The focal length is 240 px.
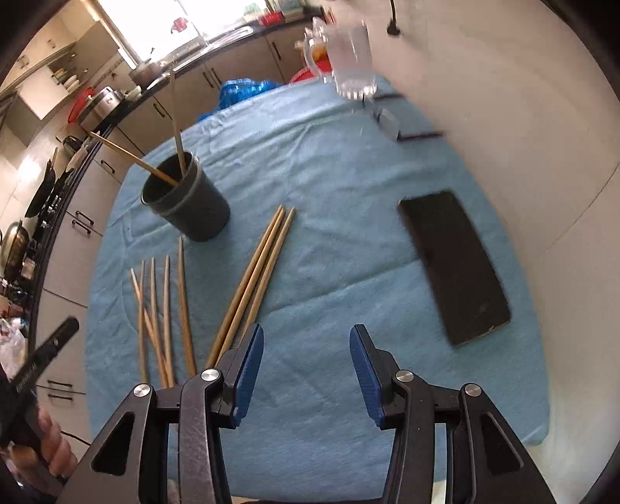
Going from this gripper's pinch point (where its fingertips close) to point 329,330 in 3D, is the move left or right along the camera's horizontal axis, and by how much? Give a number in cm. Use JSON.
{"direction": "right", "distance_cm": 2.1}

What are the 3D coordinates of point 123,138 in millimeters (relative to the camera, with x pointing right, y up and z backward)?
(-1220, 867, -1059)

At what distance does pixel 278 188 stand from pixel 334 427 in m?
0.284

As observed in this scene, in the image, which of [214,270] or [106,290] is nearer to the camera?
[214,270]

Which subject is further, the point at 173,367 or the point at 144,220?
the point at 144,220

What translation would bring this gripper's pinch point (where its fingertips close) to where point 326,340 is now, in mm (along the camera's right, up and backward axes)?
(18, -31, -85)

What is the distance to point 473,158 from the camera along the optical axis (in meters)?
0.366

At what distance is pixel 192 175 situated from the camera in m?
0.224

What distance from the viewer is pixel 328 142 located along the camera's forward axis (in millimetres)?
316

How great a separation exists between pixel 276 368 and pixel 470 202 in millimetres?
284

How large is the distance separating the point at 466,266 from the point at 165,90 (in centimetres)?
161.6

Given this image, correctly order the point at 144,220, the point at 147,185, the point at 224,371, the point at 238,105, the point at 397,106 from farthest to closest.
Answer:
1. the point at 238,105
2. the point at 144,220
3. the point at 397,106
4. the point at 147,185
5. the point at 224,371

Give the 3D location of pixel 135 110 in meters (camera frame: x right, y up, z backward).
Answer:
(-1.070, 0.987, -0.953)

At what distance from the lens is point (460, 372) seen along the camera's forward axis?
0.167 meters

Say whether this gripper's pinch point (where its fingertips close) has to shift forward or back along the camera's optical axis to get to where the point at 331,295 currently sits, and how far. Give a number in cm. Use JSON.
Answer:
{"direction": "forward", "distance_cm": 10.1}

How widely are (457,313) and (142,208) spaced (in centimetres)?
53.6

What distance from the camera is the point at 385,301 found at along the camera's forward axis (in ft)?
0.700

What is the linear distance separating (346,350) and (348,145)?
0.269m

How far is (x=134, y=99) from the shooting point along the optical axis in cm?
96.3

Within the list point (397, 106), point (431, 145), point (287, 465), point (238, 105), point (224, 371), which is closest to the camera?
point (224, 371)

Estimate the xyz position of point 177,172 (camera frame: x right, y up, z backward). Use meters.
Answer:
(-0.165, 0.123, -0.256)

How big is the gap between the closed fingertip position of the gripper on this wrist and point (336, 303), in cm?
10.0

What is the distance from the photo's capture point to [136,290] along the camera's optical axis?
0.983 feet

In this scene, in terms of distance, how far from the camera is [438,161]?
0.846 feet

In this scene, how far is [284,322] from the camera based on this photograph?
0.231 m

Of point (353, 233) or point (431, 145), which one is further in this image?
point (431, 145)

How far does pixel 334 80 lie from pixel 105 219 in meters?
1.274
